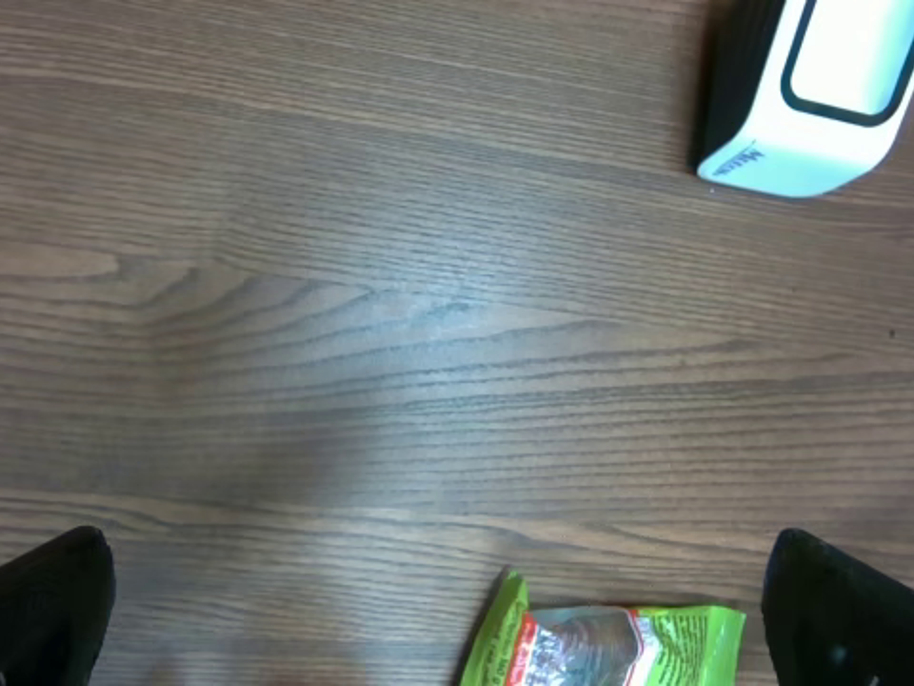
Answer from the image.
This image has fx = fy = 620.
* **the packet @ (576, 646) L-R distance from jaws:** Right by 0.086 m.
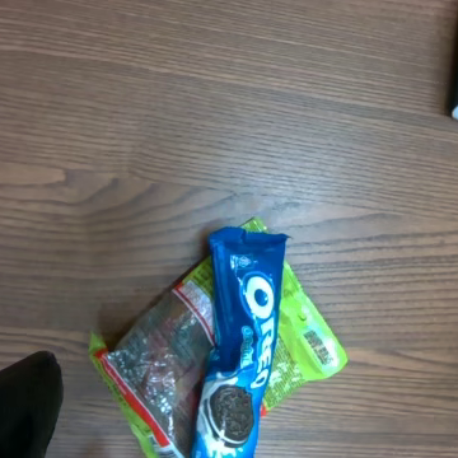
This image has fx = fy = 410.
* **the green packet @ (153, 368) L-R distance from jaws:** Left by 0.085 m.
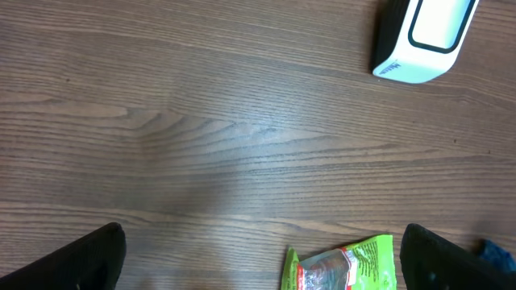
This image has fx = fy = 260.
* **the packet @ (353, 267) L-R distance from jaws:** Right by 0.127 m.
